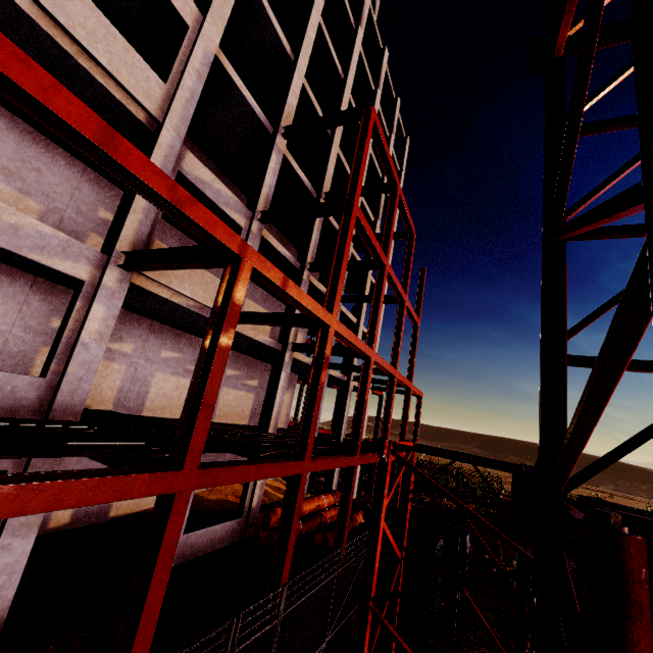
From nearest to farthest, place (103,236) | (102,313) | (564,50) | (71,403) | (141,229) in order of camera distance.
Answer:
(564,50)
(71,403)
(102,313)
(141,229)
(103,236)

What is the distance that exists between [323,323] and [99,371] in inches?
325

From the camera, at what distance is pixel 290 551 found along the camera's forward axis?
8070mm

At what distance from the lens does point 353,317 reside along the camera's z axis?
22.0 m

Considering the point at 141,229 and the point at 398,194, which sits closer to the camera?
the point at 141,229

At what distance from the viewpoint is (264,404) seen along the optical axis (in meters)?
14.0

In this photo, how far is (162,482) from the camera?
4.76m

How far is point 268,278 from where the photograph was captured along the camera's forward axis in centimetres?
673

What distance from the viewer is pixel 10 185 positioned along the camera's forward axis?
9.13 metres

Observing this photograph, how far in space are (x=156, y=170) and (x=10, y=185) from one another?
826cm

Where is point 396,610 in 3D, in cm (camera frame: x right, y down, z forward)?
(147, 599, 688)

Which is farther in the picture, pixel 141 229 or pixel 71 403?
pixel 141 229

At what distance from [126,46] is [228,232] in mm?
6378

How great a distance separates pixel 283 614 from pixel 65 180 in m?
12.9

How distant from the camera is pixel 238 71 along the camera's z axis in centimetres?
1516

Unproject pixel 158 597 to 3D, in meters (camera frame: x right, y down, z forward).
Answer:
(-2.47, 3.98, 4.80)

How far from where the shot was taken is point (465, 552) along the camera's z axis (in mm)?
13500

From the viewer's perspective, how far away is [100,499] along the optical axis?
3996 millimetres

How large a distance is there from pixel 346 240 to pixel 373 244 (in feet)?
8.39

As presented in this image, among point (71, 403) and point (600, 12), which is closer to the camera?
point (600, 12)

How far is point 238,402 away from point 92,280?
11.7m

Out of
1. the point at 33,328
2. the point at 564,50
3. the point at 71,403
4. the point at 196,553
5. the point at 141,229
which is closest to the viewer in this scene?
the point at 564,50

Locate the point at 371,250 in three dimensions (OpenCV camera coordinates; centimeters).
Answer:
(183, -306, 1312)
